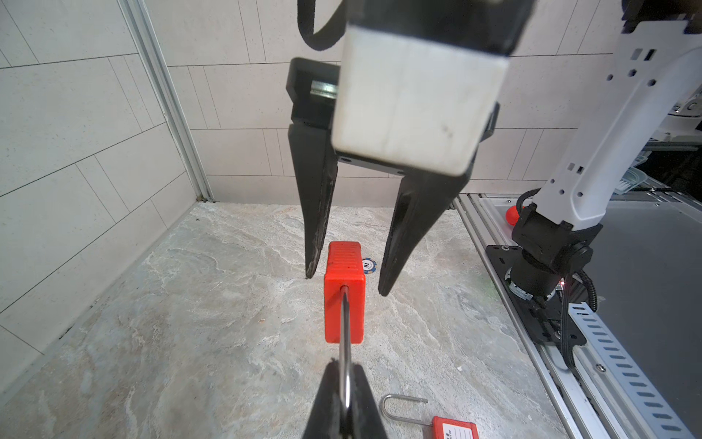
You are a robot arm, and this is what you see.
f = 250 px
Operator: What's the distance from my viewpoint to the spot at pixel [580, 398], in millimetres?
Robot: Roughly 309 mm from the viewpoint.
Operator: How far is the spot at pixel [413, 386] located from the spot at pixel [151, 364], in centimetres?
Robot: 37.6 cm or so.
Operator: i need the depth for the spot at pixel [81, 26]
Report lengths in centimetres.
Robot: It's roughly 42.5 cm from the lens.
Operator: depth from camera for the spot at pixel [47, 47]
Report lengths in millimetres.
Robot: Its depth is about 382 mm.
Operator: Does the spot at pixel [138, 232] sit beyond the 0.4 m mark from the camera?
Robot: Yes
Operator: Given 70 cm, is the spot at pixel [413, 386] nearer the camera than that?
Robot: Yes
